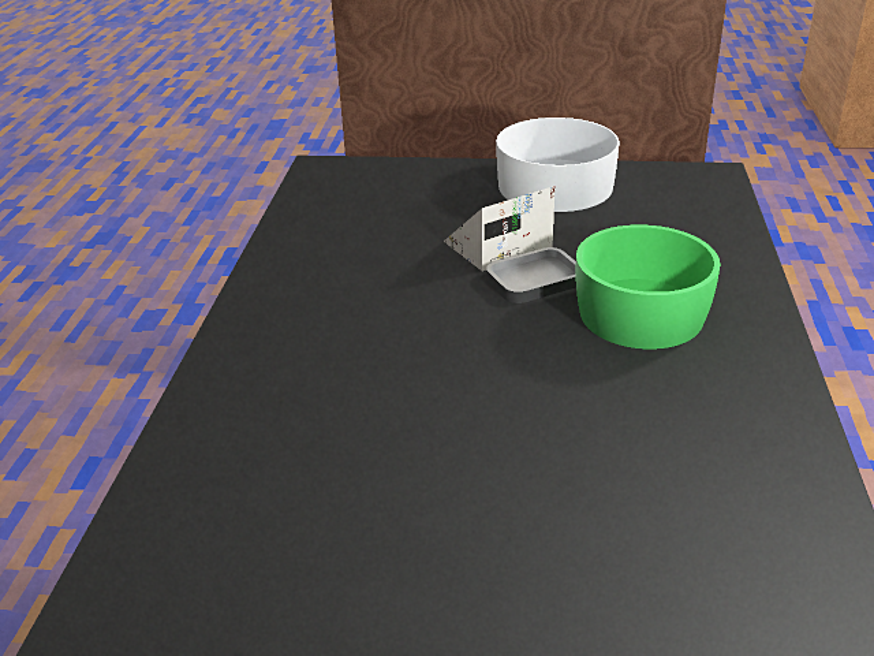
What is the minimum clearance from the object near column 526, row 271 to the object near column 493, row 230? About 8 mm
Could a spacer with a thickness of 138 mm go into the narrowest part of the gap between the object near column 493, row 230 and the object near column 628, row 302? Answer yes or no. No
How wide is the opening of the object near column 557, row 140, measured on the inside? About 126 mm
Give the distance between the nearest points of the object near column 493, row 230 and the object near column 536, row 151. About 31 mm
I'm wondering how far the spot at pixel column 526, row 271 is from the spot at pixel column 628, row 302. About 149 mm
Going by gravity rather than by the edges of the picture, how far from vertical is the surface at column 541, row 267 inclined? About 89°
